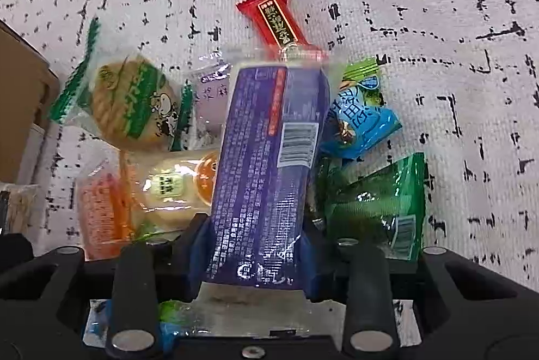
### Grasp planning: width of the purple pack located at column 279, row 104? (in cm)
3.3 centimeters

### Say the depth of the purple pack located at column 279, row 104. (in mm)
Depth: 154 millimeters.

